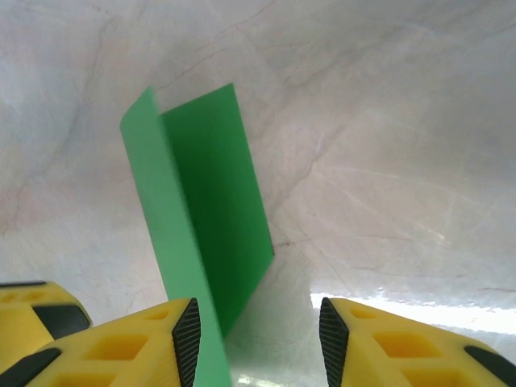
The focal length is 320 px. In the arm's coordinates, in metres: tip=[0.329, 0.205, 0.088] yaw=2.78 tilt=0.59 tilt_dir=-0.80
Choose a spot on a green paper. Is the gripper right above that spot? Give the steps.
Green paper: pixel (189, 153)
Spot straight below the gripper: (339, 234)
Offset right in the image ≈ -0.091 m
Offset up in the image ≈ 0.037 m
Image right, in the arm's axes = (cos(yaw), sin(yaw)) = (cos(2.78), sin(2.78)) = (-0.935, 0.354)
Image up, in the arm's axes = (-sin(yaw), cos(yaw)) = (-0.354, -0.935)
Move = offset right × image right + offset up × image up = -0.091 × (-0.935, 0.354) + 0.037 × (-0.354, -0.935) = (0.072, -0.067) m
Goal = tip + move = (0.329, 0.205) + (0.072, -0.067) = (0.401, 0.138) m
Length of the move = √(0.072² + (-0.067)²) = 0.098 m
Lined up (within 0.02 m)? 0.098 ≥ 0.02, so no
